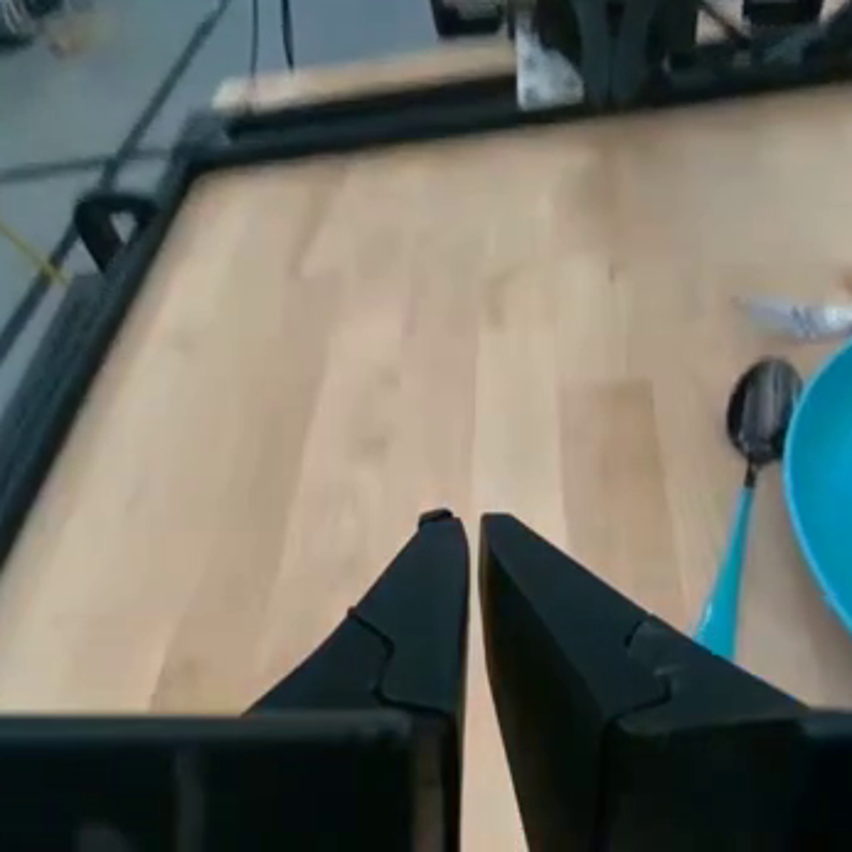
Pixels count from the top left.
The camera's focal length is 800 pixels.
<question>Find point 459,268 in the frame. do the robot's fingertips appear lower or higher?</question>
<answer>Lower.</answer>
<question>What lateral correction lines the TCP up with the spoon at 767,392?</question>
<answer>Right by 165 millimetres.</answer>
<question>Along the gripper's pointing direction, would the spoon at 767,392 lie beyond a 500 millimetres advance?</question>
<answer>No.</answer>
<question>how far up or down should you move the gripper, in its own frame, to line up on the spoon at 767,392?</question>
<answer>Down by 65 millimetres.</answer>
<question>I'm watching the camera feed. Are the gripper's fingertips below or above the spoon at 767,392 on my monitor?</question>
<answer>Below.</answer>
